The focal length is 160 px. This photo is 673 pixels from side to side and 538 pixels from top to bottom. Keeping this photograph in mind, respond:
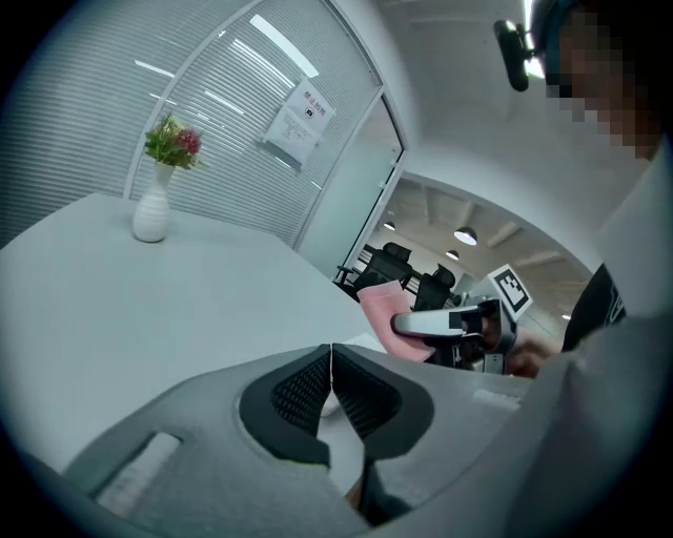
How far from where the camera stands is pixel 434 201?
3.628 metres

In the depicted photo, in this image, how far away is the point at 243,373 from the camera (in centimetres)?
6.0

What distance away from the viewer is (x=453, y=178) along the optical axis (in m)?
1.621

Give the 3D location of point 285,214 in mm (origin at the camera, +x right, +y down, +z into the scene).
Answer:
(-359, -371, 1093)

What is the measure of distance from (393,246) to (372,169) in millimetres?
960

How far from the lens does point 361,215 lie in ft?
6.378

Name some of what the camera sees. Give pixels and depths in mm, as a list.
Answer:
- cloth (386,316): 174 mm

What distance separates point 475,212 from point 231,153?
4667 millimetres

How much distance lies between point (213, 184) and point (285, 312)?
80.3 cm

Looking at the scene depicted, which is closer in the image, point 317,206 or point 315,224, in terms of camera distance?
point 317,206

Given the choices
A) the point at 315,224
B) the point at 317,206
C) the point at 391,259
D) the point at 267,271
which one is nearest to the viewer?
the point at 267,271

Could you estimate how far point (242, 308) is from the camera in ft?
0.967

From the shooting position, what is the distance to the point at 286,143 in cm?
81.6

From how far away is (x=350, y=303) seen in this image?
588 millimetres

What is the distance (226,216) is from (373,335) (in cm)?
95.1

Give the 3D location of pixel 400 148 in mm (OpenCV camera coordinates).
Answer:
(915, -1648, 1827)

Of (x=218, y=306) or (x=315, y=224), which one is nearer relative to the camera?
(x=218, y=306)

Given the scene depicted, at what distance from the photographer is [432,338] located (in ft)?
0.483
